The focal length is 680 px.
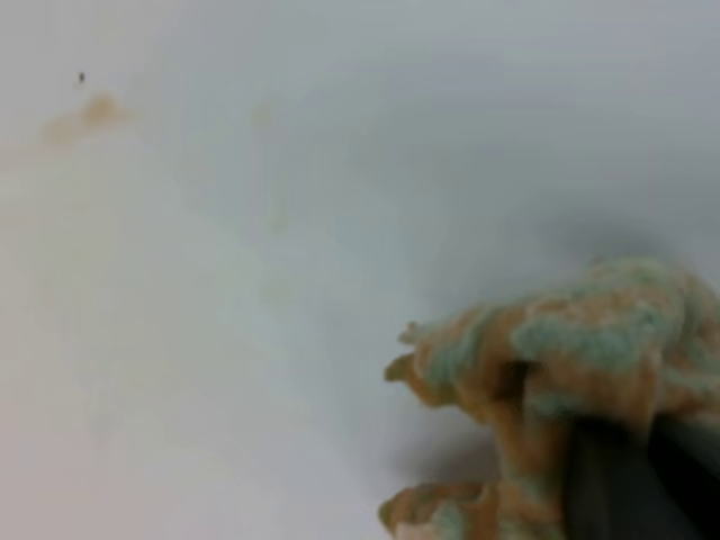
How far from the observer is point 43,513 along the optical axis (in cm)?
22.1

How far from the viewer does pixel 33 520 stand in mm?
220

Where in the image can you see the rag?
[563,353]

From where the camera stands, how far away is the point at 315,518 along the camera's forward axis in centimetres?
20.9

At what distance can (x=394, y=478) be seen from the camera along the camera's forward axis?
8.21 inches
